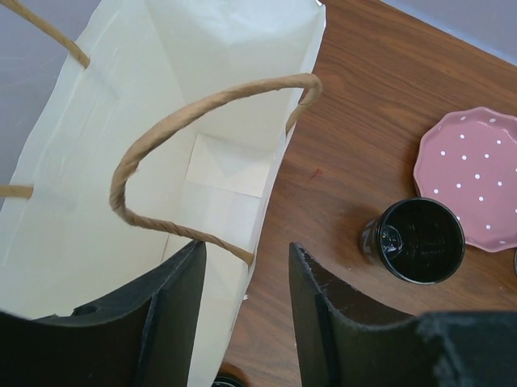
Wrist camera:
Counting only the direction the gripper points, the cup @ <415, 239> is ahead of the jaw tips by 13.5 centimetres.
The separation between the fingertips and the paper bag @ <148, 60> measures 16.7 centimetres.
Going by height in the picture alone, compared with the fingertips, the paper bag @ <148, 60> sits higher.
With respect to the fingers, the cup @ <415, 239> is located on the right.
